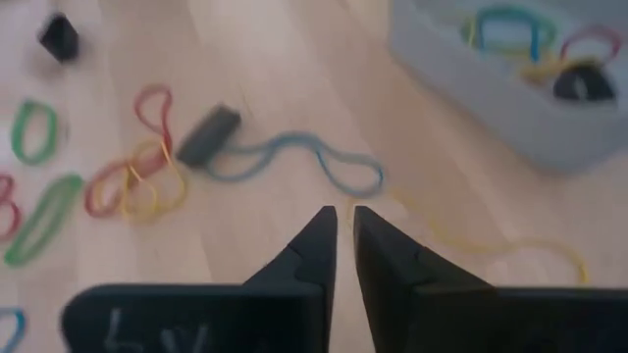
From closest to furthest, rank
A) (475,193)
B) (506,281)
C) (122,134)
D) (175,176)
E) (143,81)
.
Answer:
1. (506,281)
2. (475,193)
3. (175,176)
4. (122,134)
5. (143,81)

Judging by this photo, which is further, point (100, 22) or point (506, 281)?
point (100, 22)

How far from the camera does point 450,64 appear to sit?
8.57 inches

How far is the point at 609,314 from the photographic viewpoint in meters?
0.034

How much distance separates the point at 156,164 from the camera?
262 millimetres

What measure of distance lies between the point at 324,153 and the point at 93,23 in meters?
0.317

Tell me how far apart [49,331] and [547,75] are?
0.403 m

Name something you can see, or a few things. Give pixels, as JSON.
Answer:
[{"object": "blue band", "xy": [312, 140]}, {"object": "bin", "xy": [510, 68]}, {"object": "thin tan band", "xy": [477, 247]}]

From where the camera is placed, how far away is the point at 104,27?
1.141 ft

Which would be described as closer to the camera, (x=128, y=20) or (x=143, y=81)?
(x=143, y=81)

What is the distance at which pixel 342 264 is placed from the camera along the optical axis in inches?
8.18

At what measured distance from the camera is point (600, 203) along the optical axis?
0.660 ft

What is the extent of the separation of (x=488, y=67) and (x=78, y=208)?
31.5 cm

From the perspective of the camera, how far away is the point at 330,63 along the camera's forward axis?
0.926 ft

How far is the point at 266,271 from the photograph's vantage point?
0.065m

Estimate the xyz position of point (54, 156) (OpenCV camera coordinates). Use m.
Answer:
(-0.230, -0.017, 0.281)

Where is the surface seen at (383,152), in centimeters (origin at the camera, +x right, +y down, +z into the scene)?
(5.2, -1.7, 23.8)

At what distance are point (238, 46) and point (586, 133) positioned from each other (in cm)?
27.7
